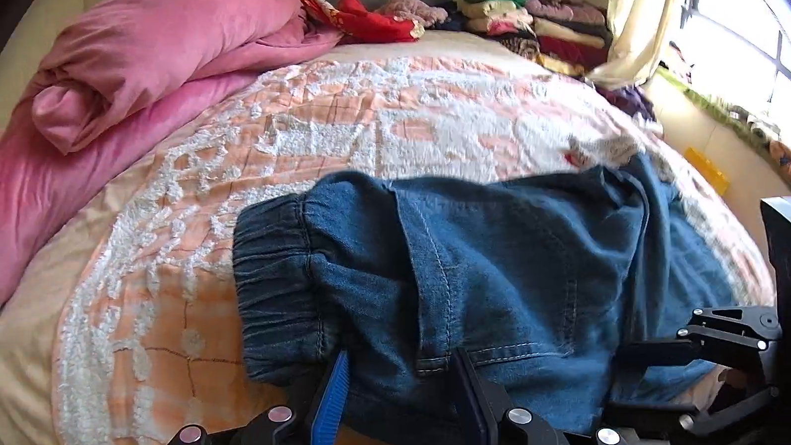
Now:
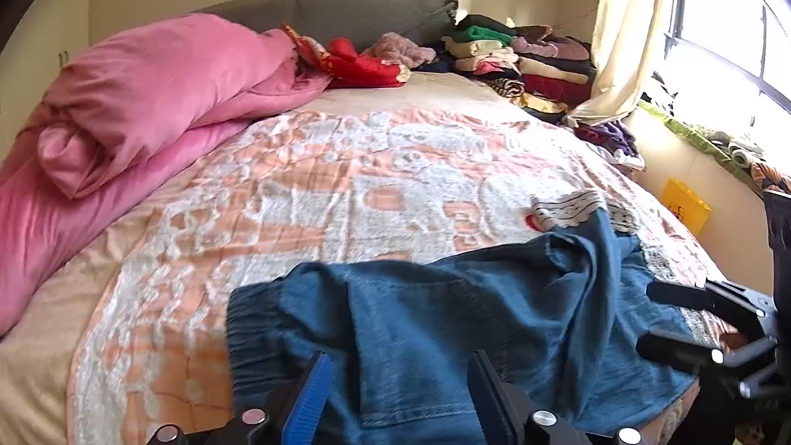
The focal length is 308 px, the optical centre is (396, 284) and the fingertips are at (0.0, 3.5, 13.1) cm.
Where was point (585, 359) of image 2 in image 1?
[647, 302]
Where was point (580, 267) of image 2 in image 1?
[633, 203]
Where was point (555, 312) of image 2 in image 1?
[619, 244]
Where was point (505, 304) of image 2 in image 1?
[572, 230]
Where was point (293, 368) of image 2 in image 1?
[325, 304]
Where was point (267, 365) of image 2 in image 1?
[290, 301]
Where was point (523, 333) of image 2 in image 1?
[593, 262]
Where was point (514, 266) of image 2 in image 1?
[567, 195]
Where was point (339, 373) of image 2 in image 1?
[388, 308]
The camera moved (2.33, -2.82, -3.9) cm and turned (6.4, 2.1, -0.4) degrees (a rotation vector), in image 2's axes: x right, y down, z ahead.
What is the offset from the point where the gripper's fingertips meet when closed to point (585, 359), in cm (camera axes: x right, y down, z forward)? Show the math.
Same point in image 1: (647, 302)
Lens distortion: too large to triangulate
Depth ≈ 20.4 cm
Right of the camera ≈ 14.9 cm
Down from the camera ≈ 5.9 cm
Offset = (right, down, depth) − fingertips = (14.9, 5.9, 20.4) − (0.0, 3.5, 13.1) = (14.9, 2.4, 7.3) cm
Between the fingers? no
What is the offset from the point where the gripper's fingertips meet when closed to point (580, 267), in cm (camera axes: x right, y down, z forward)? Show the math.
Same point in image 1: (633, 203)
Lens distortion: too large to triangulate
Depth ≈ 24.6 cm
Right of the camera ≈ 16.9 cm
Down from the camera ≈ -1.6 cm
Offset = (right, down, depth) − fingertips = (16.9, -1.6, 24.6) − (0.0, 3.5, 13.1) = (16.9, -5.1, 11.5) cm
Between the fingers? no
